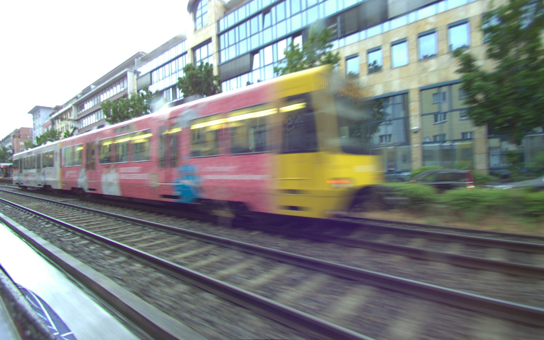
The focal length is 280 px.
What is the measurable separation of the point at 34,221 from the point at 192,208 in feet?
16.3

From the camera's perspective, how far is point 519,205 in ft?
20.6

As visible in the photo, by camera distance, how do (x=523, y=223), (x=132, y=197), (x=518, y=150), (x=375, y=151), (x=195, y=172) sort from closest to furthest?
(x=375, y=151) → (x=523, y=223) → (x=195, y=172) → (x=132, y=197) → (x=518, y=150)

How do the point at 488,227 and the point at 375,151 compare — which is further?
the point at 488,227

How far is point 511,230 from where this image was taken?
19.0ft

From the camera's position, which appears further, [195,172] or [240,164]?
[195,172]

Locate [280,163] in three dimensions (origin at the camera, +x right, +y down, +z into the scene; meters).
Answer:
(0.28, -0.11, 6.05)

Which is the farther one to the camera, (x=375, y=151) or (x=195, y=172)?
(x=195, y=172)

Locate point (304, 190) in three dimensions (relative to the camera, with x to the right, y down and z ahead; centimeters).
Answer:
(74, 42, 566)

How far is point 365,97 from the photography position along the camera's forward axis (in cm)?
493

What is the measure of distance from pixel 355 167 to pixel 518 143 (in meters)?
12.1

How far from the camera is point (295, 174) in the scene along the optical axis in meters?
5.79

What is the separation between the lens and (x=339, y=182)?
17.1 feet

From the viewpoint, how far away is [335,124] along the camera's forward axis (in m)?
5.22

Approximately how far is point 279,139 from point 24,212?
38.3ft

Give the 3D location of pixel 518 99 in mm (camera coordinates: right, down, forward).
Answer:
(10912, -2957, 12309)

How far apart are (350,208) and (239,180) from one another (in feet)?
9.32

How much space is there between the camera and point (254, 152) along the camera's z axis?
6.49 metres

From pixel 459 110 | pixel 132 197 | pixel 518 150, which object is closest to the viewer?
pixel 132 197

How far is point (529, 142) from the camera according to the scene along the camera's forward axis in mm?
14607

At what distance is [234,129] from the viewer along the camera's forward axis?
36.0ft

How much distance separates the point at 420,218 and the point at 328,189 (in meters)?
3.25

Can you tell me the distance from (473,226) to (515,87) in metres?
9.06
